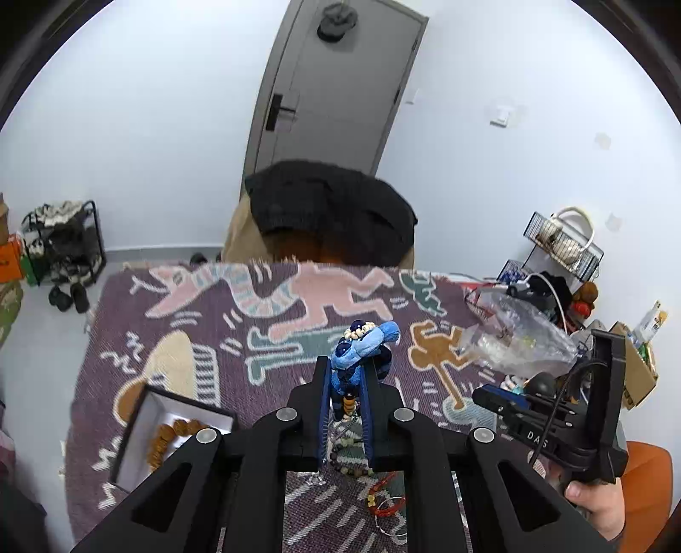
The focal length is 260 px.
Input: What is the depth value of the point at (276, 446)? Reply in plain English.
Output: 0.06 m, roughly.
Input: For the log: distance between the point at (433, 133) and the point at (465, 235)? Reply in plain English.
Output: Around 0.62 m.
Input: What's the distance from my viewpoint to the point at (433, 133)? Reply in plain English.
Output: The depth is 1.18 m.
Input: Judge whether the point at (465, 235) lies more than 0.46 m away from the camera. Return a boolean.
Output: true
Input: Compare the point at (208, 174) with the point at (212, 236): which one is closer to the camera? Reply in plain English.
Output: The point at (208, 174), I think.
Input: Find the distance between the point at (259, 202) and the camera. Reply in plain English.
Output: 0.57 m or so.
